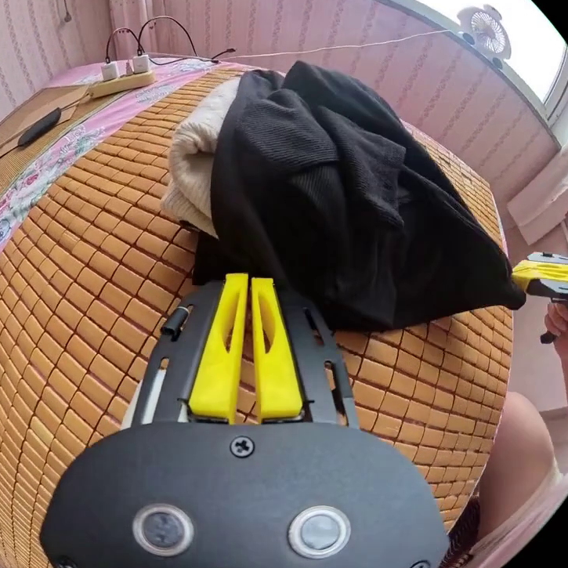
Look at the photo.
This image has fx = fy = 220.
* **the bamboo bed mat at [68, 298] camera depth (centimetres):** 19.3
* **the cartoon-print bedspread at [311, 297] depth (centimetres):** Not found.
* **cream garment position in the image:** [197, 169]
